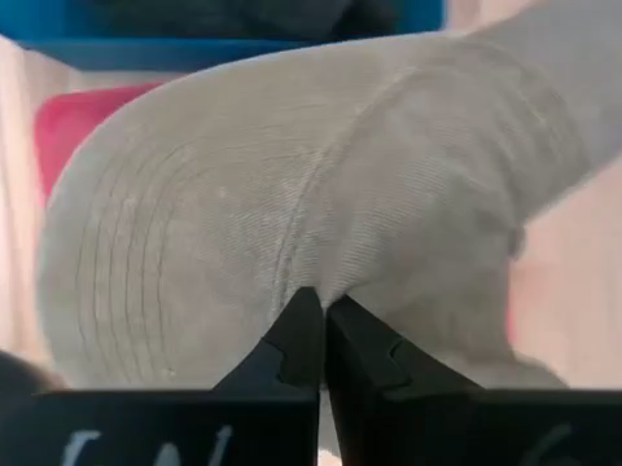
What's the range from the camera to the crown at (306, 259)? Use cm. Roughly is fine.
I'd estimate 11 centimetres.
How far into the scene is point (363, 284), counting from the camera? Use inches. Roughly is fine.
It's about 4 inches away.
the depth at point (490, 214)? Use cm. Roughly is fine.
Close to 12 centimetres.
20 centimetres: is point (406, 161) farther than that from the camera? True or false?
False
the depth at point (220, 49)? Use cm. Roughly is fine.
Roughly 24 centimetres from the viewpoint.
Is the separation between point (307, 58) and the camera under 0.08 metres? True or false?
False
